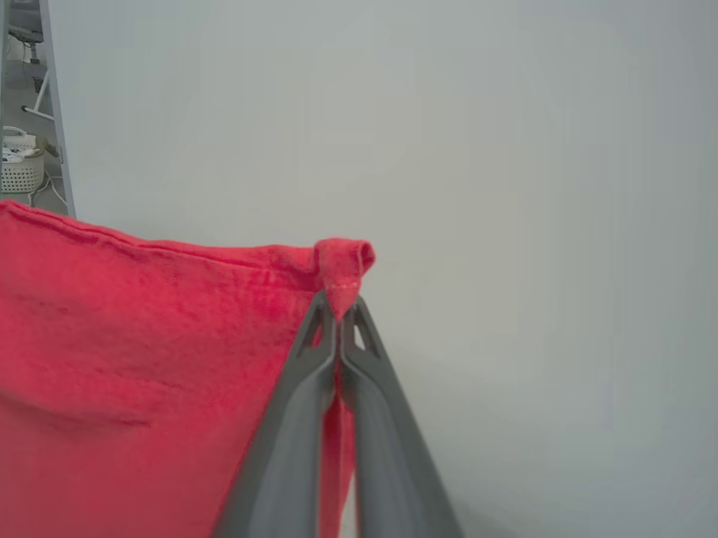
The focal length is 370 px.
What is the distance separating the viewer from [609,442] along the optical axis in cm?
42.5

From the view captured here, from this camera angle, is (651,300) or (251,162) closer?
(651,300)

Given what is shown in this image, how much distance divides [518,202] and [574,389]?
216mm

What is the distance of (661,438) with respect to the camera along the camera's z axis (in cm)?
40.1

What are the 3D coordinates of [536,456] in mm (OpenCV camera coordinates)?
(216, 230, 468)

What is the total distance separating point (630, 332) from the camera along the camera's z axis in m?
0.374

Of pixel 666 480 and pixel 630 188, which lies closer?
pixel 630 188

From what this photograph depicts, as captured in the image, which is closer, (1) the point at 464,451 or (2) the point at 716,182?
(2) the point at 716,182

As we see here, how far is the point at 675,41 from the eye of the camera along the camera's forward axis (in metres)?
0.279

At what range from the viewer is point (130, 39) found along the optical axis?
478 millimetres

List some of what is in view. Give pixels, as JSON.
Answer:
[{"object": "white basket", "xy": [6, 169]}, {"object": "red cloth", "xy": [34, 359]}]

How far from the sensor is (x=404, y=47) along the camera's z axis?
1.148 ft

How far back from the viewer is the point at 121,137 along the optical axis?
559 mm

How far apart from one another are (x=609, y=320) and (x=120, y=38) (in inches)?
27.72

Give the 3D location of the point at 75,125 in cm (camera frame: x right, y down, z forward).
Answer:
(-50.1, -25.6, 59.8)

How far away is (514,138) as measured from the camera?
348 millimetres

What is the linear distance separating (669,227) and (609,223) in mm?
44

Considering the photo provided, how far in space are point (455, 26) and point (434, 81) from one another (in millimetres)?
46
